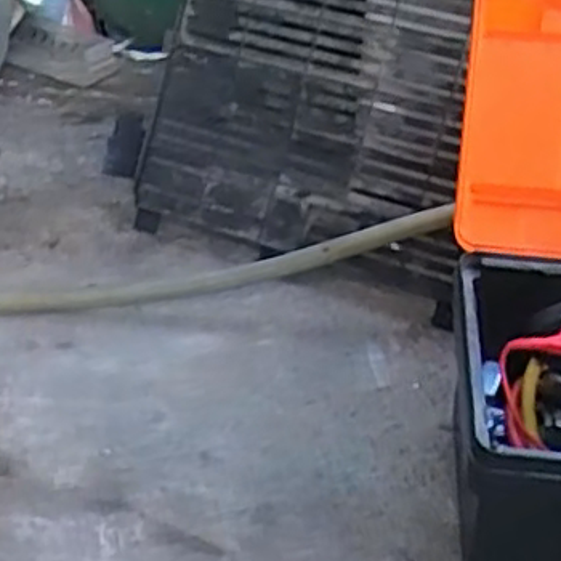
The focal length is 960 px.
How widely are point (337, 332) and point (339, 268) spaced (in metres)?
0.092

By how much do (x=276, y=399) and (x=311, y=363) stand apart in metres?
0.066

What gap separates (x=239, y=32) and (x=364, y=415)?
475 millimetres

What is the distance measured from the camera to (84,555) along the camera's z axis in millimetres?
726

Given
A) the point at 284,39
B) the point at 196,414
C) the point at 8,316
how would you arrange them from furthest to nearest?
the point at 284,39 → the point at 8,316 → the point at 196,414

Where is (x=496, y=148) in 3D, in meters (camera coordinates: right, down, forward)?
(0.189, -0.116, 0.835)

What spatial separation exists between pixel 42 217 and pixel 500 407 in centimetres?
59.0

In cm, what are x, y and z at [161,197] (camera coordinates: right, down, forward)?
(-13.3, -9.2, 107.2)

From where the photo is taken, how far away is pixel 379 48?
3.352 ft

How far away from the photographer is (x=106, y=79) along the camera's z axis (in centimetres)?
142.6

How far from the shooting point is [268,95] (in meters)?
1.083

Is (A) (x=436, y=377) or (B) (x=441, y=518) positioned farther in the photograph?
(A) (x=436, y=377)

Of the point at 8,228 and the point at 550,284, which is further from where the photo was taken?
the point at 8,228

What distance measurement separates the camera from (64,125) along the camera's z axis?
4.210 ft

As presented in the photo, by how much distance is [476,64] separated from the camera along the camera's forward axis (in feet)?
2.715

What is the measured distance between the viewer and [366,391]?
2.926 feet

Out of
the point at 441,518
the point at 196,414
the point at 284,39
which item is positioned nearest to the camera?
the point at 441,518

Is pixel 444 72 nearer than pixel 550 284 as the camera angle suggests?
No

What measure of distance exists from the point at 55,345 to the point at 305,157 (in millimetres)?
330

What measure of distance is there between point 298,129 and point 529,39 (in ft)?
0.966

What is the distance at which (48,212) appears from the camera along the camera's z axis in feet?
3.695

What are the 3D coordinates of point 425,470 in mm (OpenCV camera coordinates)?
(122, 159, 816)

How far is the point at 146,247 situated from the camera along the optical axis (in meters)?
1.061
